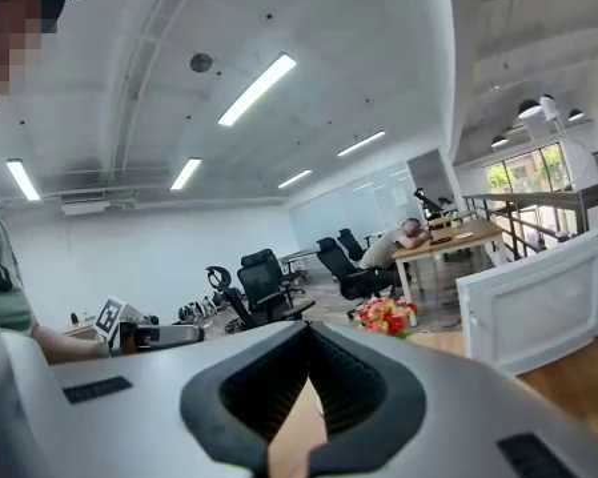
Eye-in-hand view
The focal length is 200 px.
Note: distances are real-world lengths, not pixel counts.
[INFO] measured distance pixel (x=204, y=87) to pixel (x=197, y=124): 0.91 m
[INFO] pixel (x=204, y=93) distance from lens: 2.49 m
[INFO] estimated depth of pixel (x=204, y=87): 2.35 m
